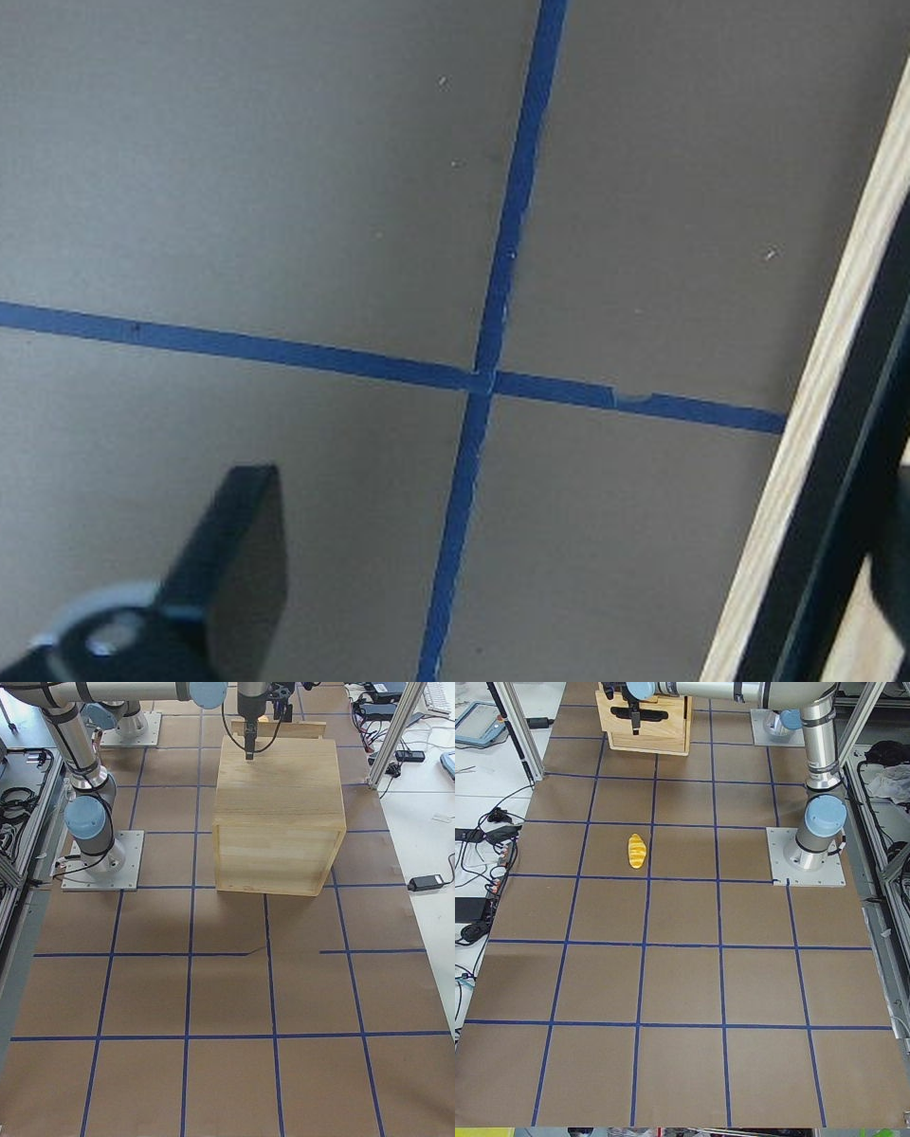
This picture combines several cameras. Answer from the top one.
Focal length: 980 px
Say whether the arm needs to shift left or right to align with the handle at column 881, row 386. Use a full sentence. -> In the photo, the handle at column 881, row 386 is found to the right of the gripper.
